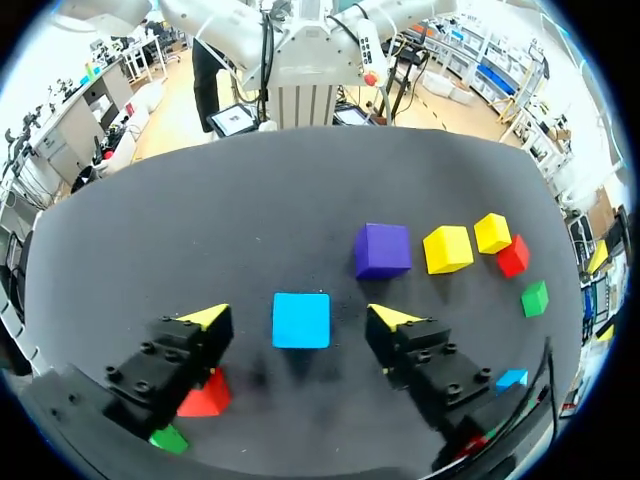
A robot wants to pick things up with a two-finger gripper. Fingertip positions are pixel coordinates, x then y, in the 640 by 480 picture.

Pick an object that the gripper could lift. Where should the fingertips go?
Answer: [[260, 319], [339, 320]]

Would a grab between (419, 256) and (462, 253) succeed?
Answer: Yes

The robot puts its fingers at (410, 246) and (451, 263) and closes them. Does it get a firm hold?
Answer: No

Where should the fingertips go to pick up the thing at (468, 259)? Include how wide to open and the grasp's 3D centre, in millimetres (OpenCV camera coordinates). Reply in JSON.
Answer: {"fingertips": [[432, 221], [446, 290]], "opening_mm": 61, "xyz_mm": [110, 18, 148]}

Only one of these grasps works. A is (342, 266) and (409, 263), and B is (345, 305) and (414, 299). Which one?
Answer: A

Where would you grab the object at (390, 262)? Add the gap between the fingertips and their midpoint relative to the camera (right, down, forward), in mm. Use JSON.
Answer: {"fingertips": [[369, 305], [384, 215]], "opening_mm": 71, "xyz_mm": [52, 17, 145]}

